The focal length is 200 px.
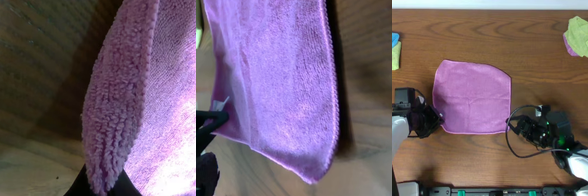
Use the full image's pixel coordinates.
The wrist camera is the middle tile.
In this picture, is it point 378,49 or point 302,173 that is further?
point 302,173

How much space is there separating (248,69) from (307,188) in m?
0.150

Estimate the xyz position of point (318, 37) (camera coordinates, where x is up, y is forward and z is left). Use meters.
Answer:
(0.038, 0.125, -0.016)

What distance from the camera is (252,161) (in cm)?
29.5

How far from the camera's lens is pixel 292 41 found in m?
0.151

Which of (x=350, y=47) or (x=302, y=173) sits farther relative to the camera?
(x=302, y=173)

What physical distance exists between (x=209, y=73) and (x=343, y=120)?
461mm

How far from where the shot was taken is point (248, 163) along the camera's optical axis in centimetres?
31.6

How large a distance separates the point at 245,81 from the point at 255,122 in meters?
0.056

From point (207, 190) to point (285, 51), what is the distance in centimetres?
11.2

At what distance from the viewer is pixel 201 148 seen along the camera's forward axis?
0.313m

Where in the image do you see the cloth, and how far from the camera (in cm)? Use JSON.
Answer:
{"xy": [279, 79], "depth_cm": 17.9}

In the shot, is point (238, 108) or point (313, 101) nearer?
point (313, 101)

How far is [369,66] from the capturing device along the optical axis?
10.1 cm

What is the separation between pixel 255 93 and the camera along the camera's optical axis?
231 mm

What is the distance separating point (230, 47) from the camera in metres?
0.298

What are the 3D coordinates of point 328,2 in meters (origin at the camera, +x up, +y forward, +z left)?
(0.059, 0.119, -0.022)

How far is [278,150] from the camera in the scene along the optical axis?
0.194 metres
